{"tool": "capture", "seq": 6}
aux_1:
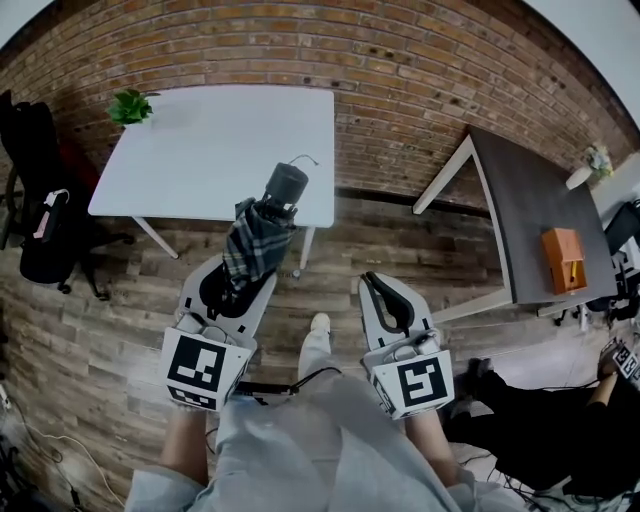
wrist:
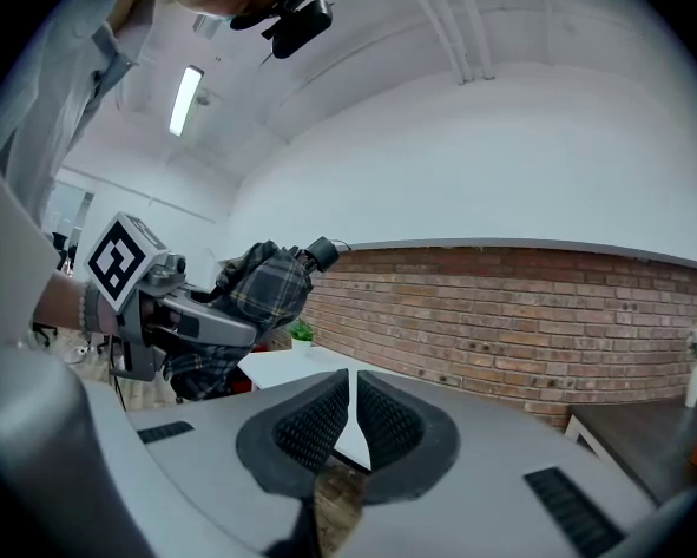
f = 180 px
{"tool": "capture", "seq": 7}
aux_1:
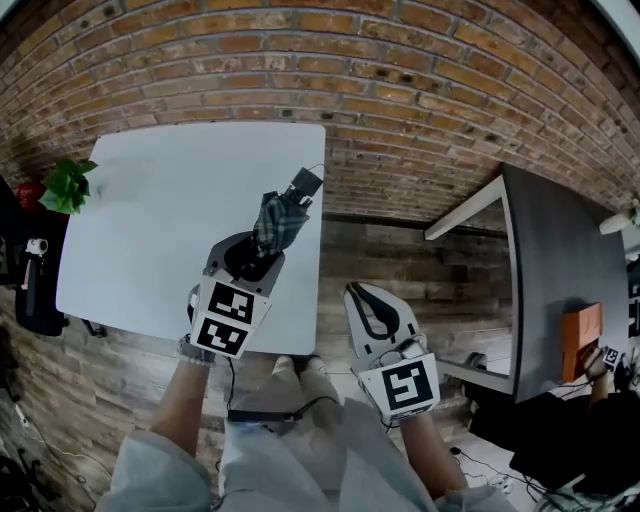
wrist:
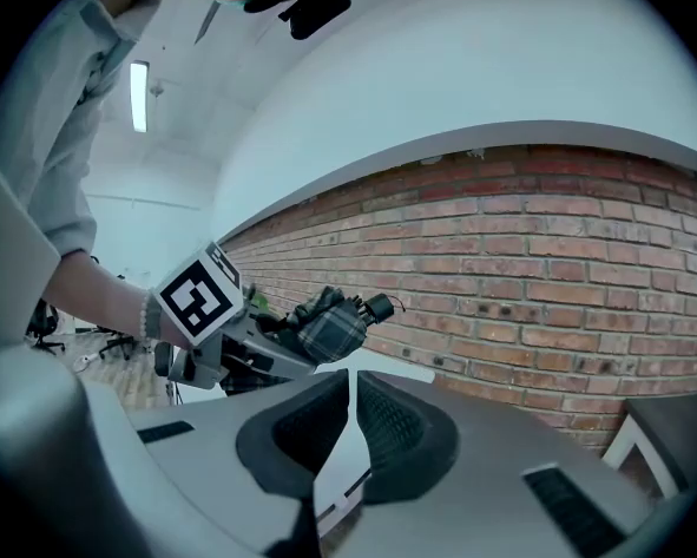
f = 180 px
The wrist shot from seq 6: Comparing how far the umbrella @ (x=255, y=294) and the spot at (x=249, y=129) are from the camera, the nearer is the umbrella @ (x=255, y=294).
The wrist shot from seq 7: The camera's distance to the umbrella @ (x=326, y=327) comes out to 0.7 ft.
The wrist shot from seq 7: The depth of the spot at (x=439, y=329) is 1.7 ft.
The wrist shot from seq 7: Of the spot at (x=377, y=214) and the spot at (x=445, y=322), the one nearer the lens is the spot at (x=445, y=322).
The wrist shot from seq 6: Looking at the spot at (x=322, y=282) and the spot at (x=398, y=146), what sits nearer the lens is the spot at (x=398, y=146).
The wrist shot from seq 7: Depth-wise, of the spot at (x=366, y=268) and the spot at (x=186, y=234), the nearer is the spot at (x=366, y=268).
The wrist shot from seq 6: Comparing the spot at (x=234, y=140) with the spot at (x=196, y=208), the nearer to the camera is the spot at (x=234, y=140).
